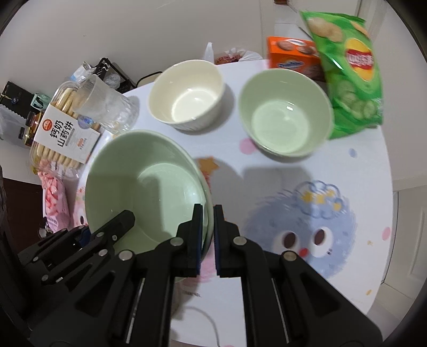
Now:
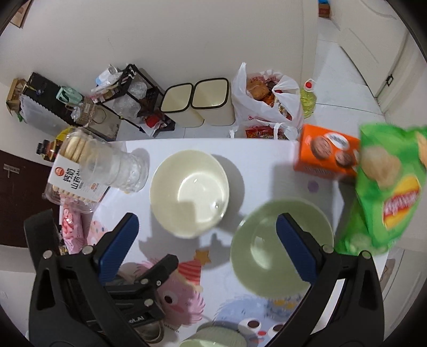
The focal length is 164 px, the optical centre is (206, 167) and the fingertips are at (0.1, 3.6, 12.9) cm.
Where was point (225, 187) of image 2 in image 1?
[218, 89]
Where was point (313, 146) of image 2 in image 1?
[278, 45]
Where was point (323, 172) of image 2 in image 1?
[293, 63]
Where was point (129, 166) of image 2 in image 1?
[120, 105]
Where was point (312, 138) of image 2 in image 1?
[276, 41]
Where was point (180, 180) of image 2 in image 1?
[173, 100]
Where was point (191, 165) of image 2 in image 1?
[184, 80]
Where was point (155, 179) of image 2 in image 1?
[152, 93]
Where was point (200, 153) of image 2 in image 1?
[193, 62]
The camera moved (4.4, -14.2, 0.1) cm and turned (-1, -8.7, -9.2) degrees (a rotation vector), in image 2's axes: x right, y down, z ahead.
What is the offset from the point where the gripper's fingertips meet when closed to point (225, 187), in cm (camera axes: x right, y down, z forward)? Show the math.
In image 1: (218, 89)
Lens distortion: too large to triangulate
Estimated depth ≈ 19.6 cm
Right of the camera = (x - centre x) × depth / focal length = (225 - 206) × 19.6 / 164 = 2.3 cm
Down from the camera = (y - centre y) × depth / focal length = (187 - 167) × 19.6 / 164 = 2.4 cm
Offset = (right, down, depth) - fingertips = (2.3, 2.4, 19.6) - (0.1, 3.6, 12.9) = (2.2, -1.2, 6.7) cm
Between the fingers? no
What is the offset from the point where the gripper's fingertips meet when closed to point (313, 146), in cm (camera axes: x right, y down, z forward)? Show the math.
In image 1: (278, 45)
Lens distortion: too large to triangulate
Estimated depth ≈ 15.4 cm
Right of the camera ≈ 11.9 cm
Down from the camera ≈ -2.4 cm
Offset = (right, down, depth) - fingertips = (11.9, -2.4, 15.4) - (0.1, 3.6, 12.9) = (11.8, -6.0, 2.5) cm
Between the fingers? no
